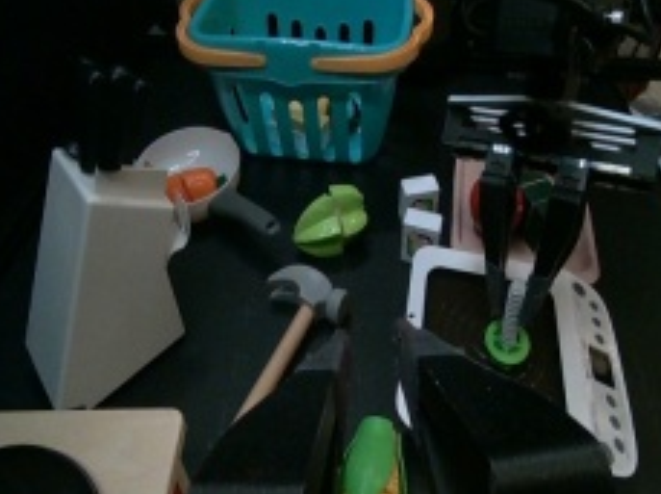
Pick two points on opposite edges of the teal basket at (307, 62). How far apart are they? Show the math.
Real span ≈ 22.1 cm
Edges: (184, 51), (399, 69)
Span in pixels = √((399 − 184)² + (69 − 51)²) = 216 px
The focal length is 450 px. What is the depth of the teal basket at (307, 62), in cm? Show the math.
Distance = focal length × real span / span in pixels = 450 × 22.1 / 216 = 46.0 cm
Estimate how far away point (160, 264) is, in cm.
35.5
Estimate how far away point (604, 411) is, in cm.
33.7
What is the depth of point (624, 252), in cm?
47.7
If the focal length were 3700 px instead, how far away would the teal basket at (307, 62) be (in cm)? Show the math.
Distance = focal length × real span / span in pixels = 3700 × 22.1 / 216 = 378.6 cm
